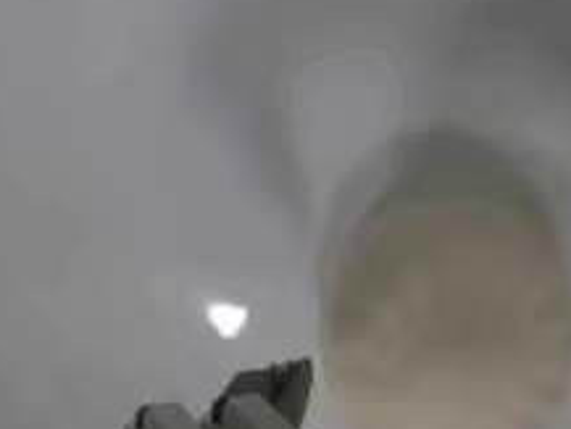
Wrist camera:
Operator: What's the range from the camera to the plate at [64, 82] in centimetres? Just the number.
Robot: 27.1
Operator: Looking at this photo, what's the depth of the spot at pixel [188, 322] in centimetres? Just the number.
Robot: 27.9
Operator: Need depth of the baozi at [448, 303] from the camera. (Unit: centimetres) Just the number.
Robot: 25.1
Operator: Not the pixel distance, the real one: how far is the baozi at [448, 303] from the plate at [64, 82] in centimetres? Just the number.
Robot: 13.2
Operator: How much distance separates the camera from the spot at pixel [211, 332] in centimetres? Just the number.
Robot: 27.9
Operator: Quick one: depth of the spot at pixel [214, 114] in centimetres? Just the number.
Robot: 27.1
